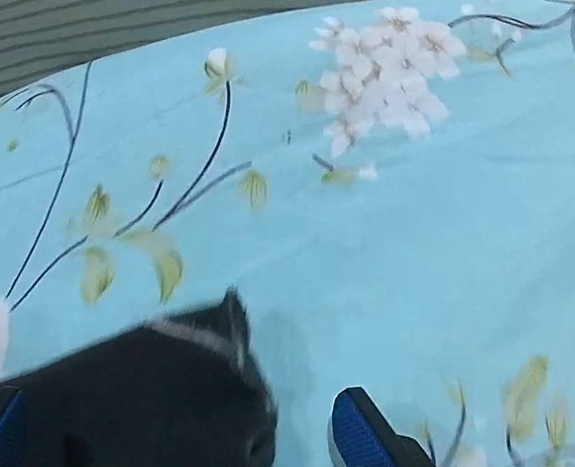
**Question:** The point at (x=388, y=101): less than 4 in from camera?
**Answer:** No.

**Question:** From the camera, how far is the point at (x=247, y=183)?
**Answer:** ~7.1 in.

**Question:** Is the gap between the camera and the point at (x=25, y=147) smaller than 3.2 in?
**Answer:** No.

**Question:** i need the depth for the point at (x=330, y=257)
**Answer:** ~6.5 in.

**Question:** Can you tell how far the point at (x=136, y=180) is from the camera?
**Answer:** ~7.3 in.

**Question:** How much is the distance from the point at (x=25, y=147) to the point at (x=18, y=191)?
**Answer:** ~1.1 in.

